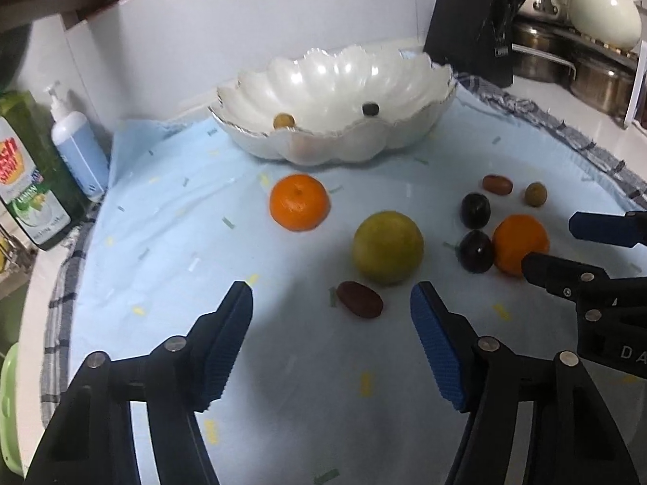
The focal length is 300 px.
Query: Look at the yellow-green fruit @ column 386, row 242. Is the white scalloped bowl @ column 325, row 90 closer to the camera than that, or farther?
Result: farther
Query: To put the white scalloped bowl @ column 325, row 90 at the yellow-green fruit @ column 386, row 242, which way in the frame must it move? Answer with up or down.
Result: down
Query: Is a finger opening of 3 cm too small for the yellow-green fruit @ column 386, row 242? Write 1 for yes and 0 for no.
Result: 1
